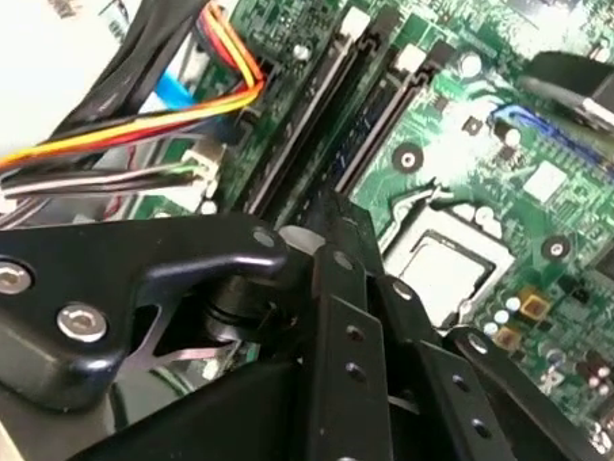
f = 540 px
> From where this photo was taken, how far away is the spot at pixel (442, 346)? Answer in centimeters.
It's roughly 12 centimeters from the lens.
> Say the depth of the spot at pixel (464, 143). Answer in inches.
Maybe 8 inches.
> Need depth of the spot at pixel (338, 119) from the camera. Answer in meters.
0.19 meters, roughly.
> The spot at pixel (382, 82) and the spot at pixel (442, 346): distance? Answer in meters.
Approximately 0.10 meters.
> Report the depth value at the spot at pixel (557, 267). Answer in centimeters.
Estimated at 23 centimeters.
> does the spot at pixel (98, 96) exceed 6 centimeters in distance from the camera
yes
